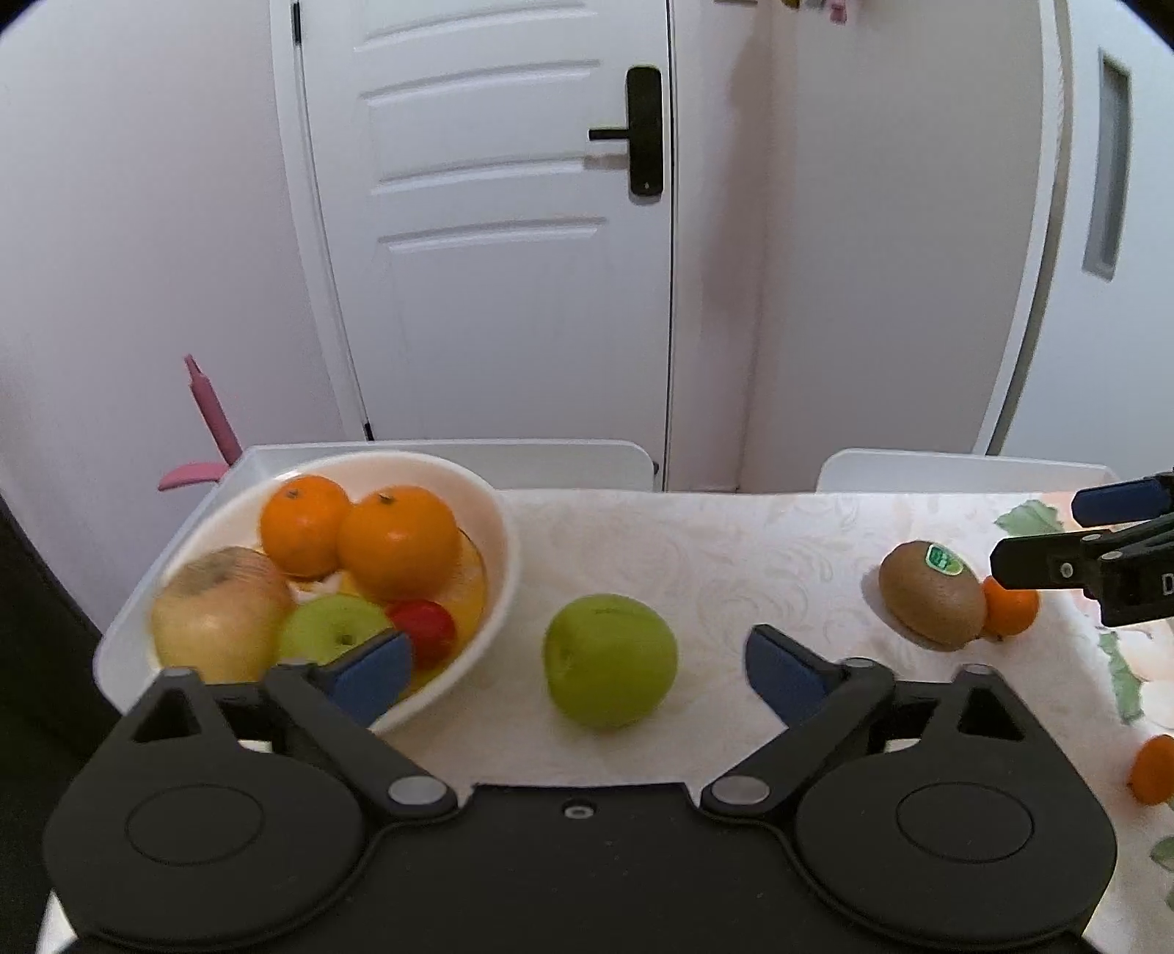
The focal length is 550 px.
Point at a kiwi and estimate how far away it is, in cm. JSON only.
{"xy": [931, 591], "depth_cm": 22.3}
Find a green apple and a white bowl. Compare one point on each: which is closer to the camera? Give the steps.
Green apple: at (609, 654), depth ≈ 19.6 cm
White bowl: at (475, 501), depth ≈ 29.3 cm
Compare the depths: 19.6 < 29.3
Closer: green apple
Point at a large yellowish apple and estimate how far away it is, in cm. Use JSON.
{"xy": [218, 617], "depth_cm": 17.9}
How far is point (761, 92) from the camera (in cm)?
78.8
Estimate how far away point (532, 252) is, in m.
1.049
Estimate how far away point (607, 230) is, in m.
1.009
